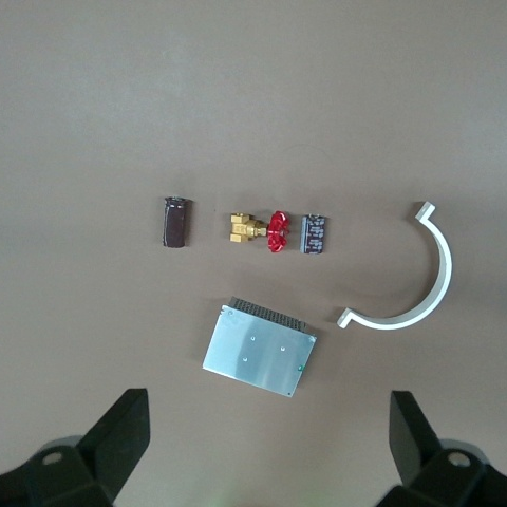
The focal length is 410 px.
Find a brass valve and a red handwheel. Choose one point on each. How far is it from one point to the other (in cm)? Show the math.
Brass valve: at (245, 227), depth ≈ 51.7 cm
Red handwheel: at (278, 229), depth ≈ 50.0 cm
Difference across the image ≈ 4.2 cm
Depth difference = 51.7 − 50.0 = 1.7 cm
Distance = √(difference across the image² + depth difference²) = √(4.2² + 1.7²) = 4.5 cm
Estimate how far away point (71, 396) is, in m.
0.610
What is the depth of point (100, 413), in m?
0.616
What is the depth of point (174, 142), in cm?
51.6
